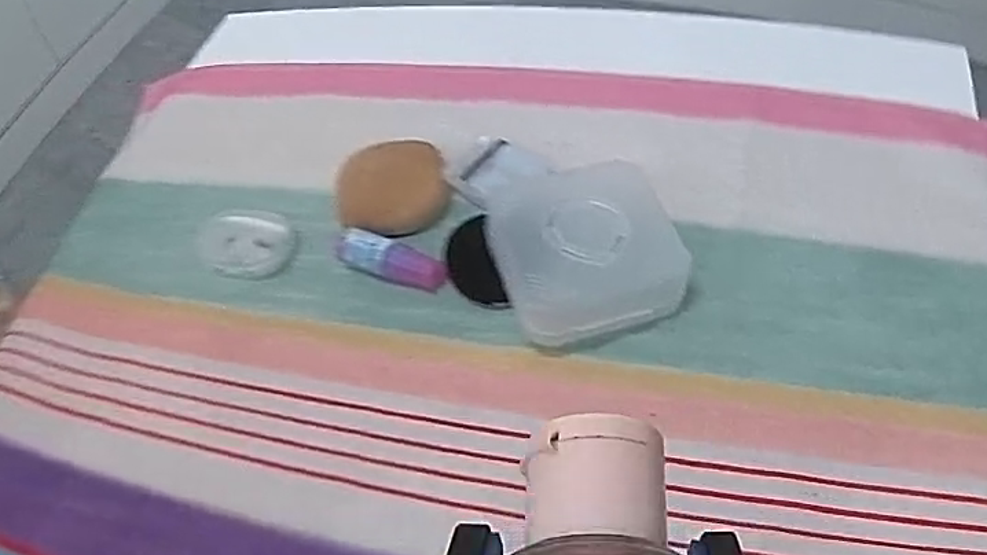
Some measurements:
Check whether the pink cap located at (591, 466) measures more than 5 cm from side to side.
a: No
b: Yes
a: No
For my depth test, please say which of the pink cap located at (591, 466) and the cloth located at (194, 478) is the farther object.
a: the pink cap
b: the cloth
b: the cloth
